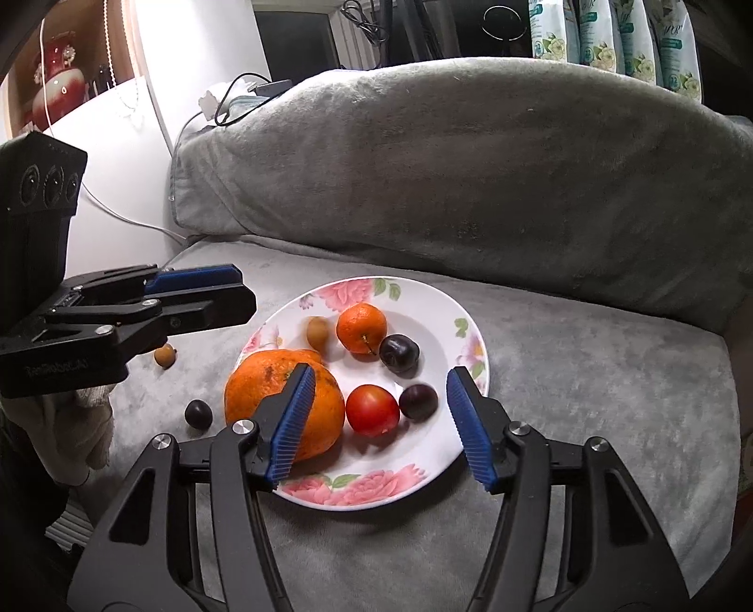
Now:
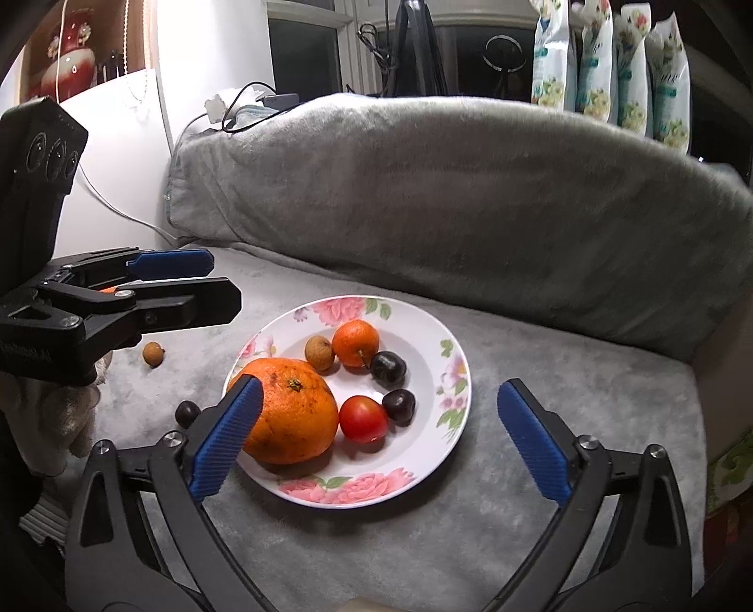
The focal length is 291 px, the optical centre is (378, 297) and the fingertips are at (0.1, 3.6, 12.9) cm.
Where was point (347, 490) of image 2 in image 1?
[353, 489]
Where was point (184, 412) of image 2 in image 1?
[194, 412]
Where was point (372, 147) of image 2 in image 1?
[365, 119]
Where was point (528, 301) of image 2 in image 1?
[549, 271]
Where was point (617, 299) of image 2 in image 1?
[644, 264]
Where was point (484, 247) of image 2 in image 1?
[496, 214]
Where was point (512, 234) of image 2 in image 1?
[525, 198]
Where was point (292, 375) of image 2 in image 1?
[290, 367]
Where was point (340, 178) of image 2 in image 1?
[336, 156]
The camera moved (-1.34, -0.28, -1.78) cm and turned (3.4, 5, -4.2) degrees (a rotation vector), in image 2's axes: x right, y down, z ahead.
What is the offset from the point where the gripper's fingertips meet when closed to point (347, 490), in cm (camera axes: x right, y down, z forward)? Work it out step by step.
Match in image 1: (353, 489)
Lens distortion: noticeable, but triangulation still works here
Without the rotation = (353, 489) rotated by (-3.4, -5, 4.2) degrees = (310, 514)
Parallax in x = 310 − 347 = -37 px
Pixels from centre = 310 − 378 = -68 px
Depth = (focal length × move right − pixels from centre × move ahead) ÷ parallax = (291 × (-1.34) − (-68) × (-1.78)) ÷ (-37) = (-389.94 − 121.04) ÷ (-37) = -510.98 ÷ (-37) = 13.8 cm
Right of the camera ≈ -1.8 cm
Down from the camera ≈ 11.0 cm
Offset = (right, down, depth) − fingertips = (-1.8, 11.0, 13.8) − (0.1, 3.6, 12.9) = (-1.9, 7.4, 0.9) cm
If I closed now, would that point be between the fingertips? no
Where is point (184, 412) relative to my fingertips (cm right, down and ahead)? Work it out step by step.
Match in image 1: (194, 412)
Lens distortion: noticeable, but triangulation still works here
Without the rotation = (194, 412) rotated by (-3.4, -5, 4.2) degrees = (141, 425)
Parallax in x = 141 − 184 = -43 px
Pixels from centre = 141 − 378 = -237 px
Depth = (focal length × move right − pixels from centre × move ahead) ÷ parallax = (291 × (-1.34) − (-237) × (-1.78)) ÷ (-43) = (-389.94 − 421.86) ÷ (-43) = -811.8 ÷ (-43) = 18.9 cm
Right of the camera ≈ -16.2 cm
Down from the camera ≈ 9.7 cm
Offset = (right, down, depth) − fingertips = (-16.2, 9.7, 18.9) − (0.1, 3.6, 12.9) = (-16.3, 6.1, 6.0) cm
If I closed now, would that point be between the fingertips? no
